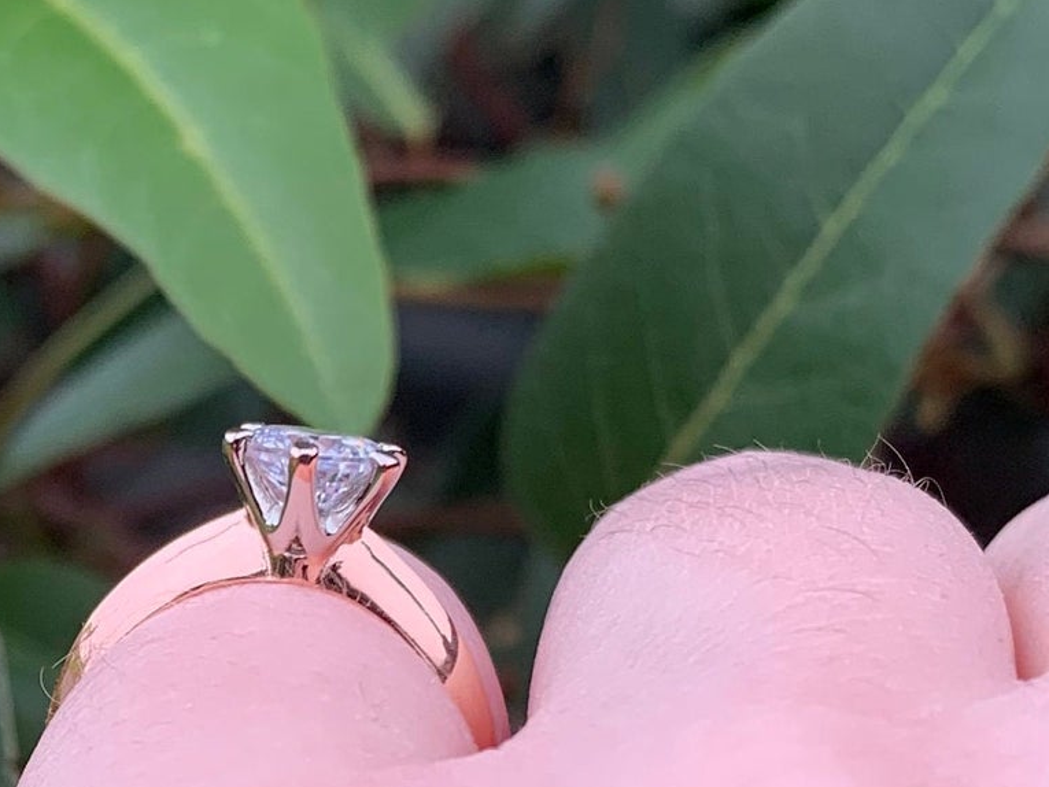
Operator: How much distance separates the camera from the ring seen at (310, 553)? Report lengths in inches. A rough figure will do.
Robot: roughly 4 inches
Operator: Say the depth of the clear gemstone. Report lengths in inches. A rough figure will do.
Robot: roughly 4 inches
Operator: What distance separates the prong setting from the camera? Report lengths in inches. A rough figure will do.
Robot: roughly 4 inches
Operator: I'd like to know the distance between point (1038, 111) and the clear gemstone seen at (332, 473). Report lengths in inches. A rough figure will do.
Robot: roughly 2 inches
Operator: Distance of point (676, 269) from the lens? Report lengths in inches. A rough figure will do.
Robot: roughly 5 inches
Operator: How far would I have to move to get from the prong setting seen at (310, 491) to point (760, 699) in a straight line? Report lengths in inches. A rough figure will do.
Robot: roughly 1 inch
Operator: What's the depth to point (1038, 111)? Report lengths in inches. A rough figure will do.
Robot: roughly 5 inches
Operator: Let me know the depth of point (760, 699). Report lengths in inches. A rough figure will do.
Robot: roughly 3 inches
